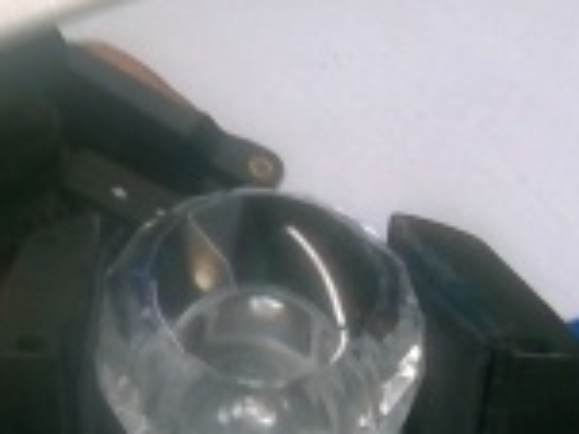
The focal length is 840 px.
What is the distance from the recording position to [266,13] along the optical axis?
1.441ft

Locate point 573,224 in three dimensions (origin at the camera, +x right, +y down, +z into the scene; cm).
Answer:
(10.2, 0.3, 32.1)

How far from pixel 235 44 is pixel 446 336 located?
1.145 ft

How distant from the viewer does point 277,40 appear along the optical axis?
42.0 cm

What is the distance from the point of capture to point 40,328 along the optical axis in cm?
7.5

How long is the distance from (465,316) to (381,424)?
0.014m

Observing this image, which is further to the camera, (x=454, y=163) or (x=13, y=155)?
(x=454, y=163)

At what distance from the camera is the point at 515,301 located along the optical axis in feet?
0.281

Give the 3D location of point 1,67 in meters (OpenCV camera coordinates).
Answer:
(-0.058, -0.030, 0.164)

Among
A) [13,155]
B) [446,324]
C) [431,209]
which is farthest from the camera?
[431,209]

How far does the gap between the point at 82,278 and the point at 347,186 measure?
255 millimetres

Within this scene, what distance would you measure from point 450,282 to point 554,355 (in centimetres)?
1.6

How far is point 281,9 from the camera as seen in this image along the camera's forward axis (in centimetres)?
44.1

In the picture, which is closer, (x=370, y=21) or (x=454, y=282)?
(x=454, y=282)

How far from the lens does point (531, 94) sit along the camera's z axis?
1.260 ft

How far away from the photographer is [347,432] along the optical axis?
7.6 centimetres

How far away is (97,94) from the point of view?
6.73 inches
